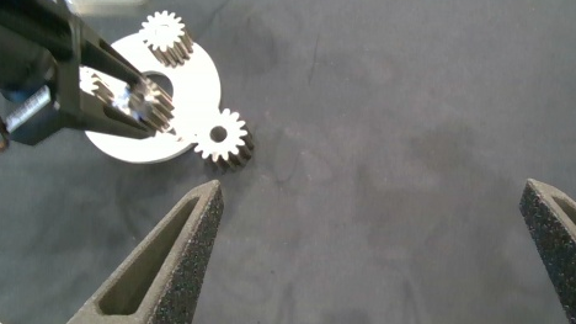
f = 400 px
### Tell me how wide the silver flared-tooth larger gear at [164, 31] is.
It measures about 3.9cm.

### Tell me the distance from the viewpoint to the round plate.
Around 39.2cm.

